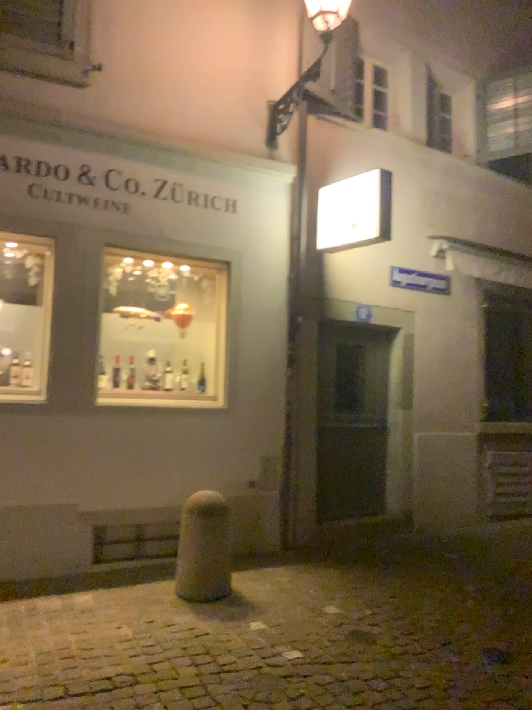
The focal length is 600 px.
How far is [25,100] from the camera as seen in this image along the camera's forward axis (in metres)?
4.34

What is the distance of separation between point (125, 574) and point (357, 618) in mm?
1760

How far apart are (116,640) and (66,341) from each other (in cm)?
218

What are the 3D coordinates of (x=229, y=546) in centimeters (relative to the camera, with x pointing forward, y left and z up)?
(488, 29, -163)

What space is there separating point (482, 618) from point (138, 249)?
3.66 meters

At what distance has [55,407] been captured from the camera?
4.47 meters

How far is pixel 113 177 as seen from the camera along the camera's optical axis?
4719 mm

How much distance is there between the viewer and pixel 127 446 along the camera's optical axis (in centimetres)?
466

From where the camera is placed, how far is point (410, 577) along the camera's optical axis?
4.61 meters

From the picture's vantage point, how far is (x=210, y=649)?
331 centimetres

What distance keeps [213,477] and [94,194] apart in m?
2.46

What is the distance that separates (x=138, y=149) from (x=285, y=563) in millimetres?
3572

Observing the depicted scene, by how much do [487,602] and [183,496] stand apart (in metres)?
2.39

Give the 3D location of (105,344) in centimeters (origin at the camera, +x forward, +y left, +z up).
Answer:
(480, 129, 3)

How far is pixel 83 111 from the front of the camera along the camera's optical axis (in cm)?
453

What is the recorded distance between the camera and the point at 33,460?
434cm

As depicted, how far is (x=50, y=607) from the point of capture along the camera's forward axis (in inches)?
147

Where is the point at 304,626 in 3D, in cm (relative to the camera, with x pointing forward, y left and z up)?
(364, -24, -171)
